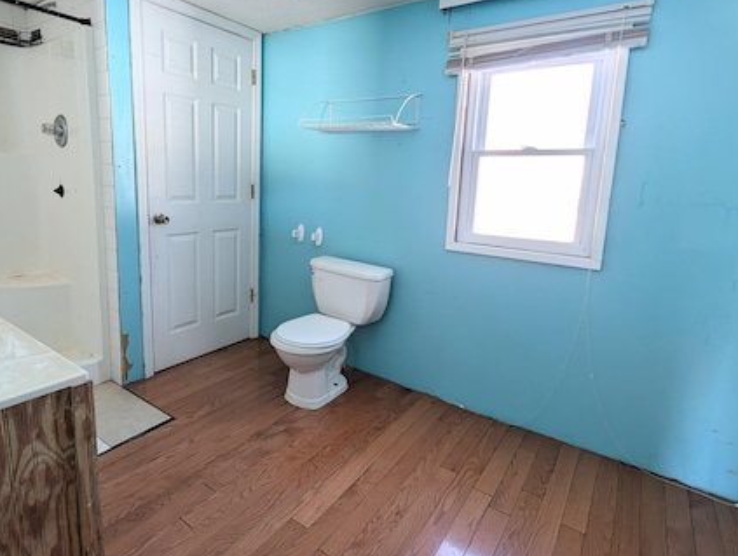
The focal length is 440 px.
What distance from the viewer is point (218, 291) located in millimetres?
2782

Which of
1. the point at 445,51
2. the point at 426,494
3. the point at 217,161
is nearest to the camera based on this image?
the point at 426,494

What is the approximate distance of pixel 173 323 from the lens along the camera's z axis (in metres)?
2.53

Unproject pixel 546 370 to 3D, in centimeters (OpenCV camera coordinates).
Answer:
(79, 41, 212)

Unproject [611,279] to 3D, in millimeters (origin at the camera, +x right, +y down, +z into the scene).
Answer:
(980, -1, 1936)

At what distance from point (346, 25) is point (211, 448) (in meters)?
2.24

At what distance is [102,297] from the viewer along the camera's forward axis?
224 cm

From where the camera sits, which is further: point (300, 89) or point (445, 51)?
point (300, 89)

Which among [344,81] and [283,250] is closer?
[344,81]

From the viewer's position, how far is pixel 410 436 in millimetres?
2103

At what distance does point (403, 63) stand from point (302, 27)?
0.76 meters

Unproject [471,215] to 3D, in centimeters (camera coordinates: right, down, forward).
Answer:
(48, -31, 221)

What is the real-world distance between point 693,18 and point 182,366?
2.86m

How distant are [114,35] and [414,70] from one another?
145 centimetres

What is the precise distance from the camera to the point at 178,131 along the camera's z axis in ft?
7.62

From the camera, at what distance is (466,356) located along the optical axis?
7.60ft

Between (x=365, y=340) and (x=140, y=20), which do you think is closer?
(x=140, y=20)

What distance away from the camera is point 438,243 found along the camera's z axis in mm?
2286

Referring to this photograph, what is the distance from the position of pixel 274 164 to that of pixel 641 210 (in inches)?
78.4

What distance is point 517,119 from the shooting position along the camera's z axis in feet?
6.78

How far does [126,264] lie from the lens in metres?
2.21

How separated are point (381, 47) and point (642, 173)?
1.36 m

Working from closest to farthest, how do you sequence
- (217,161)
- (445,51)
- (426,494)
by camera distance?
(426,494)
(445,51)
(217,161)
